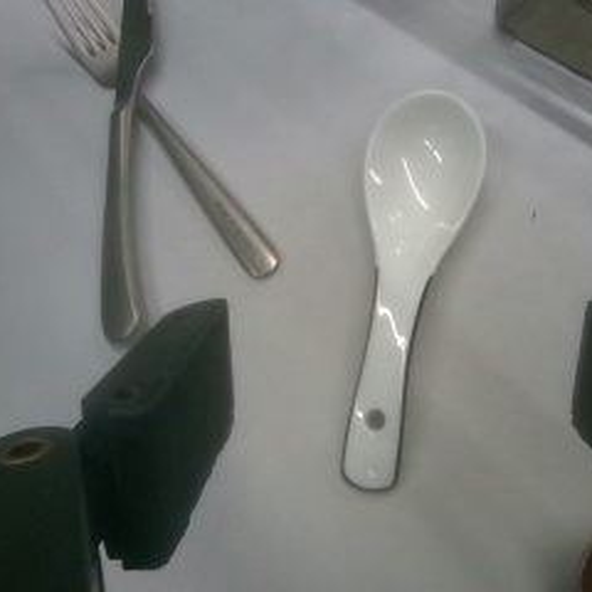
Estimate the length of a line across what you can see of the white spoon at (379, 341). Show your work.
Physical size ≈ 13.3 cm
Edge pixels: (346, 476), (442, 93)
Size in the image = √((442 − 346)² + (476 − 93)²) = 395 px
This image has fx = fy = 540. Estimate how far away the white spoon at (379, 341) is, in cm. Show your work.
Distance = focal length × physical size ÷ size in the image = 540 × 13.3 ÷ 395 = 18.2 cm
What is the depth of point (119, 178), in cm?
22.2
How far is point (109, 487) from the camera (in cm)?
6.6
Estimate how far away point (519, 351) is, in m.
0.171
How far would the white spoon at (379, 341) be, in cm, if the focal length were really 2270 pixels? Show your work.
Distance = focal length × physical size ÷ size in the image = 2270 × 13.3 ÷ 395 = 76.4 cm
